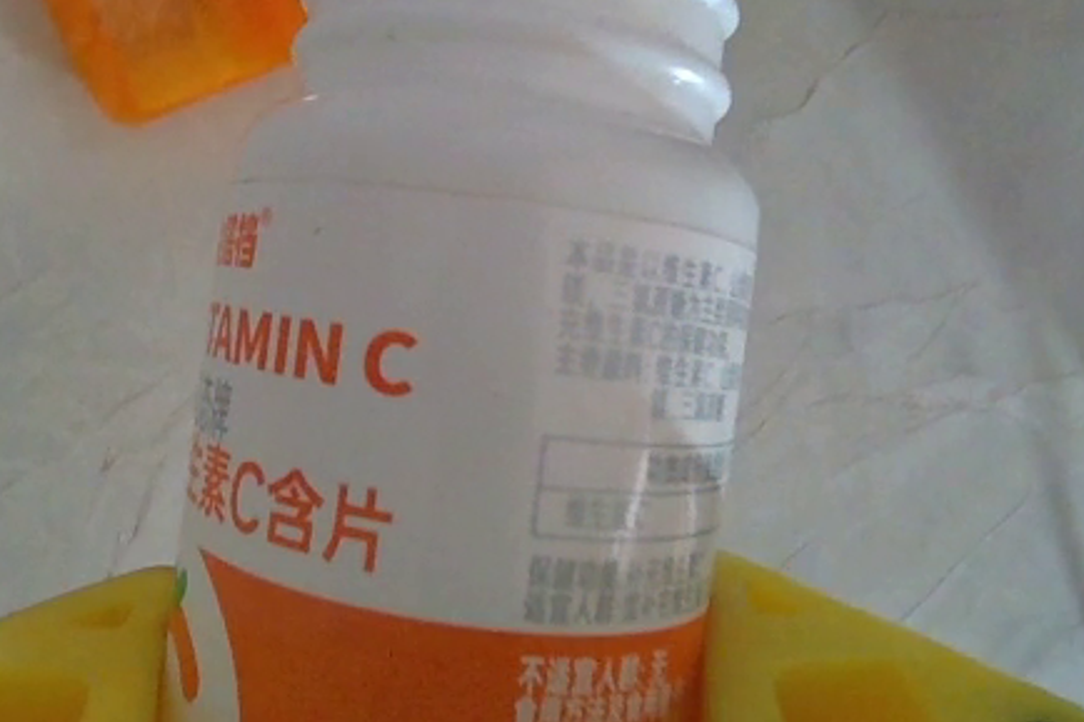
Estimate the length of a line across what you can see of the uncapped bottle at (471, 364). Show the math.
Actual size ≈ 4.2 cm
Edges: (209, 336), (738, 393)
Apparent size = √((738 − 209)² + (393 − 336)²) = 532 px
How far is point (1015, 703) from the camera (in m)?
0.069
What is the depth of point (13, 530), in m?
0.153
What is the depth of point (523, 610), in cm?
6.7
